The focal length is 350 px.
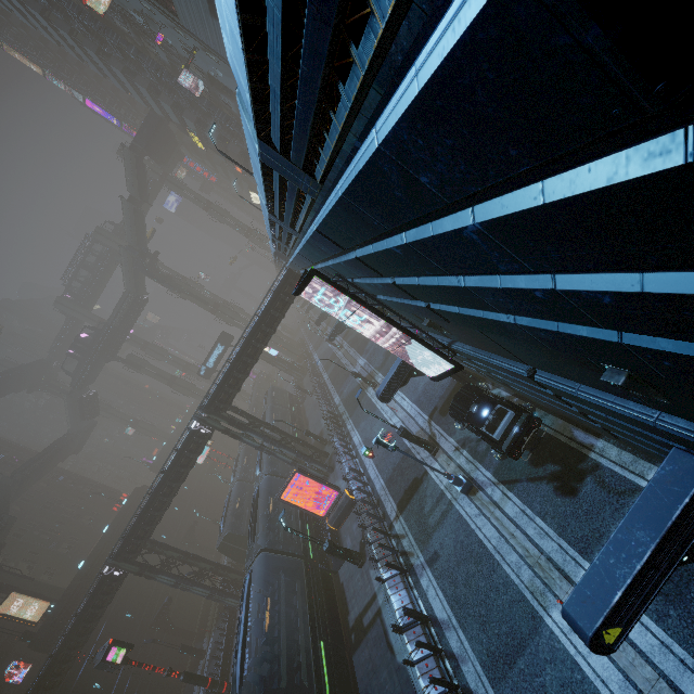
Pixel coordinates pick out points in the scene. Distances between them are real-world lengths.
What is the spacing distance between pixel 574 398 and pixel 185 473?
89.7ft

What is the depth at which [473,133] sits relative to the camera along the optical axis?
183cm

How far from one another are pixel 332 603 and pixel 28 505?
57.1 m

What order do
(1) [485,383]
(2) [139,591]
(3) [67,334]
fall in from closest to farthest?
(1) [485,383], (2) [139,591], (3) [67,334]

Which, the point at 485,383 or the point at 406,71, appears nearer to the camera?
the point at 406,71

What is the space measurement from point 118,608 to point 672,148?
51.6m

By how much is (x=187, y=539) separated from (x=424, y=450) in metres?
43.7

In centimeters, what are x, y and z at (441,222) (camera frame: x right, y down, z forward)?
(88, -116, 323)

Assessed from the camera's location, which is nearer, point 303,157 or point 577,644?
point 303,157

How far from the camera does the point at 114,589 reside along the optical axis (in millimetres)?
27312

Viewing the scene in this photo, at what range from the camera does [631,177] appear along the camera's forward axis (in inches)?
59.9

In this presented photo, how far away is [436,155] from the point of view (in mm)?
2197

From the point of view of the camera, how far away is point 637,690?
327 inches

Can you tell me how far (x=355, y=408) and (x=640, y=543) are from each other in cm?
2715

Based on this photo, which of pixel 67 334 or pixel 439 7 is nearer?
pixel 439 7

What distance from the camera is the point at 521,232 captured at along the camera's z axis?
2.46 meters

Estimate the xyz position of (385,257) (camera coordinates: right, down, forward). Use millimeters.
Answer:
(607, -1411, 5473)

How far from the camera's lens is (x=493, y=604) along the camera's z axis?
40.0 ft

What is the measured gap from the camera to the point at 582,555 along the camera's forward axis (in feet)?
35.0

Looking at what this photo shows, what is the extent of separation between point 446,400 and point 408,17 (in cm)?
2031

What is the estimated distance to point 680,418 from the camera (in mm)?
5211

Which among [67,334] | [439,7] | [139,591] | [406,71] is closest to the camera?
[439,7]

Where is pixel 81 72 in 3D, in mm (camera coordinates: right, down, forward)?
(-47252, -48992, 61844)
